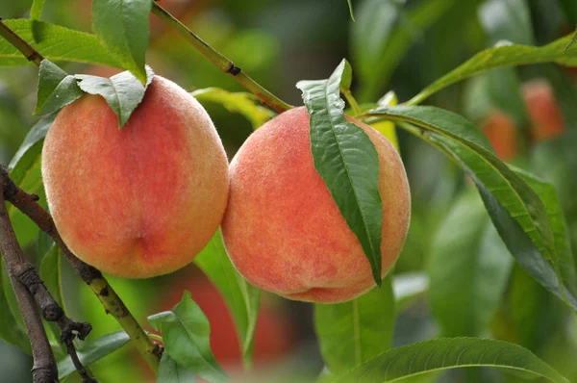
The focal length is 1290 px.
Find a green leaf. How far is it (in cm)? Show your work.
Location: (346, 164)
Edge pixels: (319, 81), (379, 285)
Size in pixels = √((379 - 319)² + (285 - 81)²) = 213 px
Real size ≈ 7.8 cm
Distance from the camera = focal length · real size / size in pixels = 1290 · 7.8 / 213 = 47.2 cm
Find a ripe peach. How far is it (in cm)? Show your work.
Location: (137, 182)
Edge pixels: (87, 261), (188, 95)
Size in pixels = √((188 - 87)² + (261 - 95)²) = 194 px
Real size ≈ 7.4 cm
Distance from the camera = focal length · real size / size in pixels = 1290 · 7.4 / 194 = 49.2 cm
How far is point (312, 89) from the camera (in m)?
0.51
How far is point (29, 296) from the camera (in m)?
0.49
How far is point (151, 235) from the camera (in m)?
0.49
